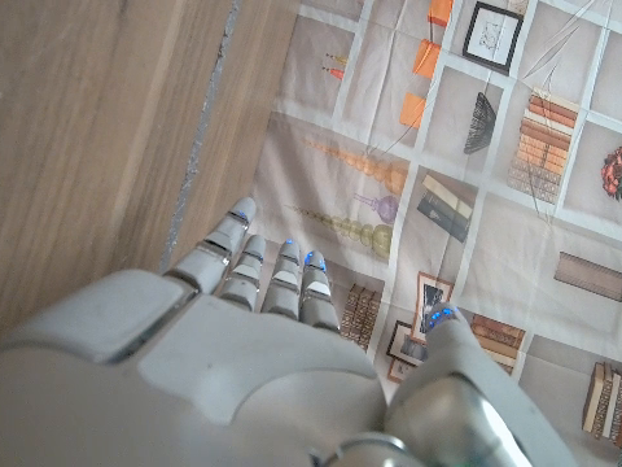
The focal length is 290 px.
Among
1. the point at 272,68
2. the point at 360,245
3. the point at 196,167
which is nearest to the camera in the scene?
the point at 196,167

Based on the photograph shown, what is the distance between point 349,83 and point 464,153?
241 mm

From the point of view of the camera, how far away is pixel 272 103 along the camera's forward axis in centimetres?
51.2

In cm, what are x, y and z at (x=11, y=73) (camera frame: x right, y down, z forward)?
(-10.2, -5.0, 10.4)

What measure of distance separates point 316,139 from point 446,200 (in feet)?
0.84

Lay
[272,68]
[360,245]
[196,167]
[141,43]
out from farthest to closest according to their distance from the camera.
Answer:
[360,245] → [272,68] → [196,167] → [141,43]

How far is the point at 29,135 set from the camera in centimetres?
11.5

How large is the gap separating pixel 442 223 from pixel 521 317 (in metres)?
0.22

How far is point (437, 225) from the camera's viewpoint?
52.4cm

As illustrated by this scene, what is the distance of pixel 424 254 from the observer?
1.719 feet

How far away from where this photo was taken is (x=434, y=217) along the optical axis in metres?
0.52

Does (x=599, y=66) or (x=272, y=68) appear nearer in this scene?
(x=272, y=68)

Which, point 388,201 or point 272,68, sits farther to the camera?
point 388,201

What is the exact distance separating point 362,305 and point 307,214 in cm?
17.9

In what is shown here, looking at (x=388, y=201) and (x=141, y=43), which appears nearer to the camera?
(x=141, y=43)

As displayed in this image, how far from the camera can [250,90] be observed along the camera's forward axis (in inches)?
14.99

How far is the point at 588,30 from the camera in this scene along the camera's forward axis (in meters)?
0.55

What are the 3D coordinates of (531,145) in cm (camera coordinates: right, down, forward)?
(41.3, -15.1, 53.4)

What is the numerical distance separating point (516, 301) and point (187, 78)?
1.993ft

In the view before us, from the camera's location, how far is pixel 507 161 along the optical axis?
531mm

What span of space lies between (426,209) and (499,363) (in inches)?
12.11

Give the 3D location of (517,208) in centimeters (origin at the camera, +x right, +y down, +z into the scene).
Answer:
(38.6, -4.3, 53.0)

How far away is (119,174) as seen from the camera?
6.76 inches
